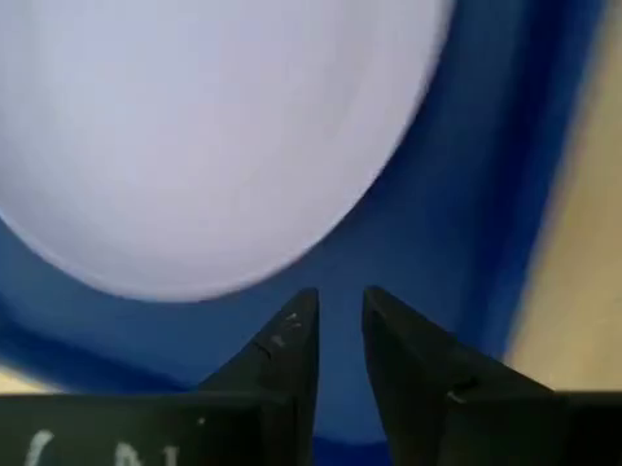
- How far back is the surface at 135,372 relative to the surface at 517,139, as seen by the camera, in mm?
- About 82 millimeters.
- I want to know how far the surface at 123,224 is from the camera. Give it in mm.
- Its depth is about 204 millimeters.
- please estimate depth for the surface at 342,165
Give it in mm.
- Somewhere near 169 millimeters.
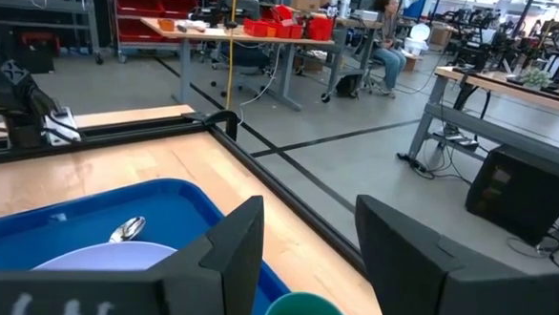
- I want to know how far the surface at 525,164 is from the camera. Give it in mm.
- Its depth is about 1890 millimeters.
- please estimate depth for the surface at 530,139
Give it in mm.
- Somewhere near 2031 millimeters.
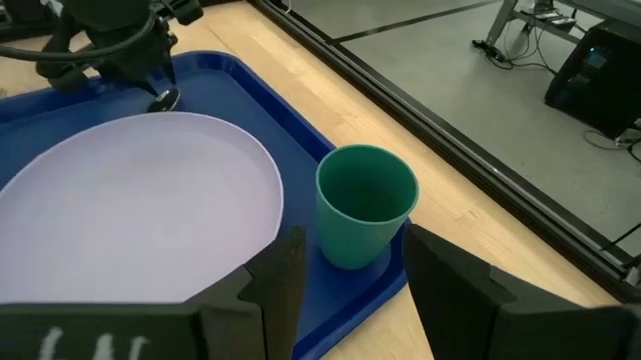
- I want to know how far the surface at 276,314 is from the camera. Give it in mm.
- Its depth is about 67 millimeters.
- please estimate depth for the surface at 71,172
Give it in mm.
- Somewhere near 321 millimeters.
